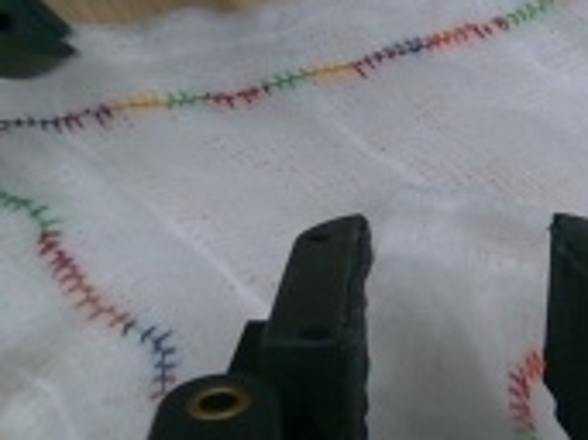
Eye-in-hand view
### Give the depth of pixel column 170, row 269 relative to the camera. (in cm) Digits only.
14.7

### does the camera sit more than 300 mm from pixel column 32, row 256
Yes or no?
no

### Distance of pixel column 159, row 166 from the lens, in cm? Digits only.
15.9

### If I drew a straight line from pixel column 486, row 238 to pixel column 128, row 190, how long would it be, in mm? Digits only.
72

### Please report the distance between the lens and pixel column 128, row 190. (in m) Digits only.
0.156

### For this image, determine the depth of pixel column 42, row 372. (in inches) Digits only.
5.4

